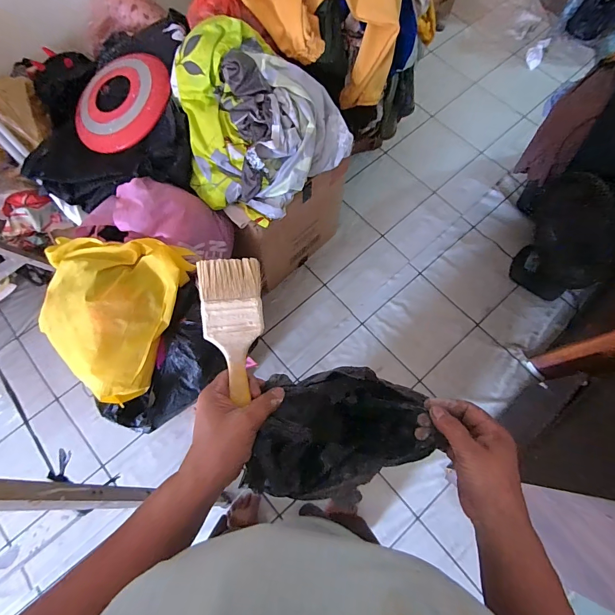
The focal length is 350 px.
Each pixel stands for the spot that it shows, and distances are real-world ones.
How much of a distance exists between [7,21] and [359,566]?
1742mm

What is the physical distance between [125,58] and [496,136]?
1587 millimetres

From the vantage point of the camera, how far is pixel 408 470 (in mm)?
1198

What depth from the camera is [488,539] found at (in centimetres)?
32.1

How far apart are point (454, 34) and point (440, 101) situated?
0.461 metres

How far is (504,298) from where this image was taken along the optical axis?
4.621ft

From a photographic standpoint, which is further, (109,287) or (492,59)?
(492,59)

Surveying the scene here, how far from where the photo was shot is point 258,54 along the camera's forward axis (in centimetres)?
85.1

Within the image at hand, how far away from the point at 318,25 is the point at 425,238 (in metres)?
0.879

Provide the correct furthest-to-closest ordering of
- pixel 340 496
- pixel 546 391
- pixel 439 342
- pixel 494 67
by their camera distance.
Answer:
pixel 494 67 > pixel 439 342 > pixel 546 391 > pixel 340 496

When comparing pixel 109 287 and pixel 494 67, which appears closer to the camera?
pixel 109 287

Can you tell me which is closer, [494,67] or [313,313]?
[313,313]

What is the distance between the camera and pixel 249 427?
0.328 metres

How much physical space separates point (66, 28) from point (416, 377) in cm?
176.7

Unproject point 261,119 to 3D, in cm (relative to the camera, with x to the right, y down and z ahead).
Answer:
(-11.1, -45.6, 85.8)

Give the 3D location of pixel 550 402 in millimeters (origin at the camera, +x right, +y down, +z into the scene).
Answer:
(719, 283, 1045)

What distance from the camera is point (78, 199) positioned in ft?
2.990

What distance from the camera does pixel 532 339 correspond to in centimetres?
137.8

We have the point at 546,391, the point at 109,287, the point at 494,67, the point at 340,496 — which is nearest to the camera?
the point at 340,496

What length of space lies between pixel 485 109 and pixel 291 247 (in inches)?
54.29

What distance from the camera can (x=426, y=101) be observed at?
1792 millimetres

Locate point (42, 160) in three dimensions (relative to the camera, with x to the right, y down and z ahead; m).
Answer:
(-0.688, -0.383, 0.918)

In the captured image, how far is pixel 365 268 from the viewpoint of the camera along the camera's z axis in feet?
4.783
